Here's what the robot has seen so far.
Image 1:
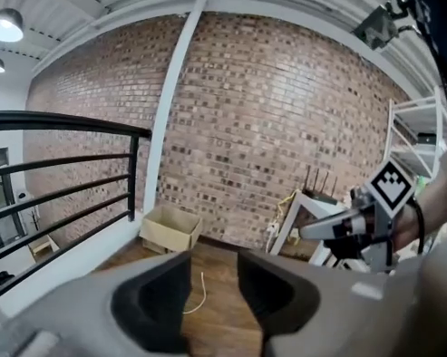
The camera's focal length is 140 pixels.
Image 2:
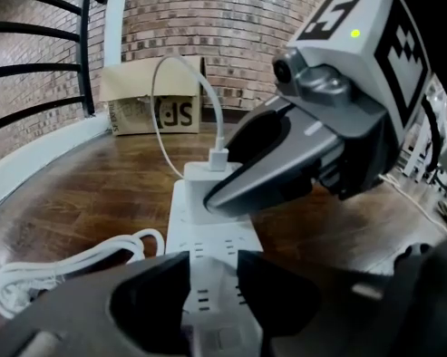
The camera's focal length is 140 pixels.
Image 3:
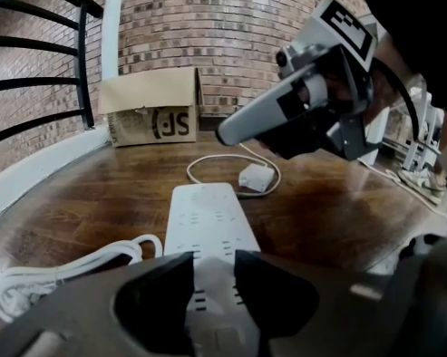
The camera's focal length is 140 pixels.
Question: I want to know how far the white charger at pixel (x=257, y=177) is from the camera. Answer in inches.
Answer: 10 inches

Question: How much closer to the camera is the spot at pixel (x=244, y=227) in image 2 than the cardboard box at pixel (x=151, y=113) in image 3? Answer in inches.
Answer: 13 inches

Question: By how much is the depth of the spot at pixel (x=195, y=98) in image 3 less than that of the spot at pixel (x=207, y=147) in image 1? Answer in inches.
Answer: 26 inches

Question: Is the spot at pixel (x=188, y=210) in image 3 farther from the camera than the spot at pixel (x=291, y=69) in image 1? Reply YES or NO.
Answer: NO

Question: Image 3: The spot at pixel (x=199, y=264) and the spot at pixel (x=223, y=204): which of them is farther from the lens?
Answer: the spot at pixel (x=223, y=204)

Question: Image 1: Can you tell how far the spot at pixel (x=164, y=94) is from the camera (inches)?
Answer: 37 inches

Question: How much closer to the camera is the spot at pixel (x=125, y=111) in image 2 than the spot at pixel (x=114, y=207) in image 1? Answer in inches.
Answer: 33 inches

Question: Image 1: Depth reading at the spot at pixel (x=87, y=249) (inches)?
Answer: 24 inches

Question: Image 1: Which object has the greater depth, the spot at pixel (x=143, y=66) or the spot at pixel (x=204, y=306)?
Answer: the spot at pixel (x=143, y=66)

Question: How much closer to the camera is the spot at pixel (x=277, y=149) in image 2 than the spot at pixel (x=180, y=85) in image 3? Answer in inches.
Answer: 14 inches

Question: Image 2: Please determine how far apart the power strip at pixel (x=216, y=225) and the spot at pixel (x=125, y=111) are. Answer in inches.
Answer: 24 inches

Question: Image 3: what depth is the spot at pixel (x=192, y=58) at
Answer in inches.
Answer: 26 inches

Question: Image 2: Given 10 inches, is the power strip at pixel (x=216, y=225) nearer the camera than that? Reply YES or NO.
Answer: YES

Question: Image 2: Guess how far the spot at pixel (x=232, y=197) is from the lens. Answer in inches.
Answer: 4 inches

